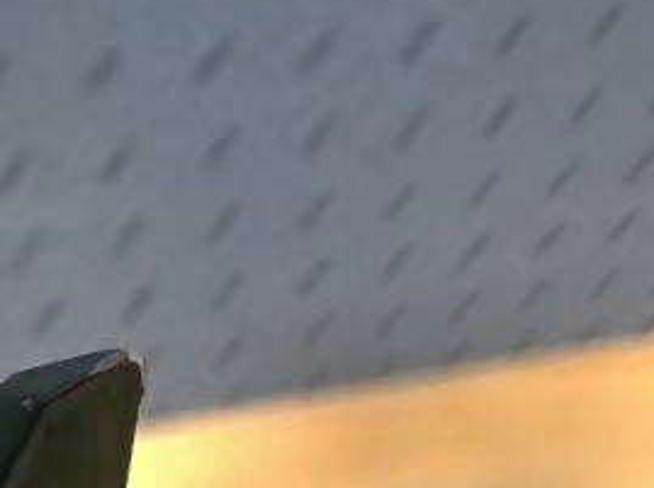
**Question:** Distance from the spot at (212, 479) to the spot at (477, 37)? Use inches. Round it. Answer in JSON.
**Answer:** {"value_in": 6}

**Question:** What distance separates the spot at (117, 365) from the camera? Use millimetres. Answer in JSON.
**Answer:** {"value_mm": 101}

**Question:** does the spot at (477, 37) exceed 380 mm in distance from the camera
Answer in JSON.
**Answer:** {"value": false}

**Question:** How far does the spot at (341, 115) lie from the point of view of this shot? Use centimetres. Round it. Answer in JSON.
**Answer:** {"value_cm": 24}

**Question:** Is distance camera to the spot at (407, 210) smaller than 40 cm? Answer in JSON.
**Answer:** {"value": true}

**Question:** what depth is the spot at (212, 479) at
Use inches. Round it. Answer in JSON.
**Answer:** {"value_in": 11}

